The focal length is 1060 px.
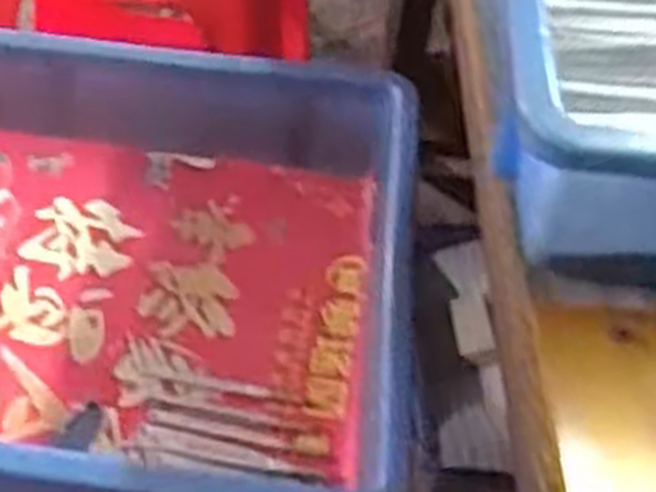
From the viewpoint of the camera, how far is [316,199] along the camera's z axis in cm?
65.9

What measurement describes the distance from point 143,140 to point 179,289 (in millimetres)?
117

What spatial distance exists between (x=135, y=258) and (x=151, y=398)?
96mm

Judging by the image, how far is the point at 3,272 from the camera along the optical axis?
0.587 m

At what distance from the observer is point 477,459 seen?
101.3 cm

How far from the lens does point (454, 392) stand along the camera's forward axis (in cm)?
111.3

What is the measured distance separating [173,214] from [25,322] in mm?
112

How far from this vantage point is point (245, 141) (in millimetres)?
661

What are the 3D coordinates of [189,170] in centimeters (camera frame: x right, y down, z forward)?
(-8.9, -4.8, 65.7)

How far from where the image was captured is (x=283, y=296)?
59.7cm

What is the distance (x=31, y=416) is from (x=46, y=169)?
0.177m

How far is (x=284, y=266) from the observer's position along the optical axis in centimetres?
61.1

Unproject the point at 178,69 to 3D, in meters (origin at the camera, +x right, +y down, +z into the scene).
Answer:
(-0.091, -0.106, 0.621)

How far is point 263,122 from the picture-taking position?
25.54 inches

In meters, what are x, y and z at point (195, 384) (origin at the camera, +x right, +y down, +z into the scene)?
(-0.070, 0.071, 0.547)

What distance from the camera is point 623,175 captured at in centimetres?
34.9
